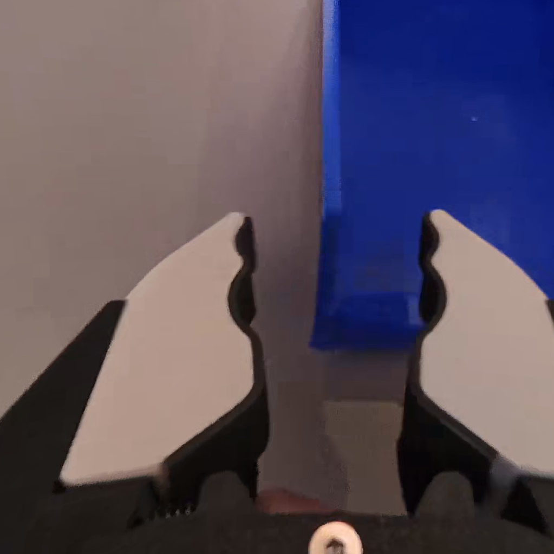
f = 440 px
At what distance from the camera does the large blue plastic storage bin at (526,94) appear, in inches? 10.0 in
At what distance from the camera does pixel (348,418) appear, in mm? 180 mm
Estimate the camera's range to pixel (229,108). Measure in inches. 9.3 in
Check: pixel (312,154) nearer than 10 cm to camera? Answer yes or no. No
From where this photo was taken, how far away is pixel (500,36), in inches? 10.8 in
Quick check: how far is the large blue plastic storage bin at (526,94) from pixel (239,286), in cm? 26.1 cm
